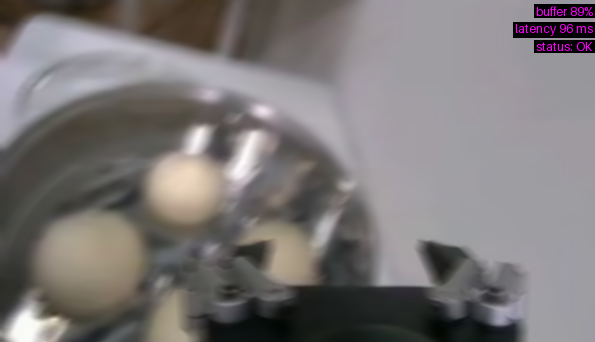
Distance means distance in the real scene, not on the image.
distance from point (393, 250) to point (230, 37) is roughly 109.9 cm
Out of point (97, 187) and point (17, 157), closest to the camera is point (17, 157).
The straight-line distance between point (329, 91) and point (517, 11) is 47.9 cm.
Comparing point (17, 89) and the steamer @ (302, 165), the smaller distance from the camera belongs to the steamer @ (302, 165).
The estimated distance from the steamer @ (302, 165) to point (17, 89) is 47.4 cm.
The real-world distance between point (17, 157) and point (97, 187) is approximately 8.5 cm.
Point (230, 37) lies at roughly 145.5 cm from the camera.
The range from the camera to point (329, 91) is 90.0 cm.
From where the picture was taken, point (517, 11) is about 46.6 cm away.
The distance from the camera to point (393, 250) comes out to 63.5 cm.
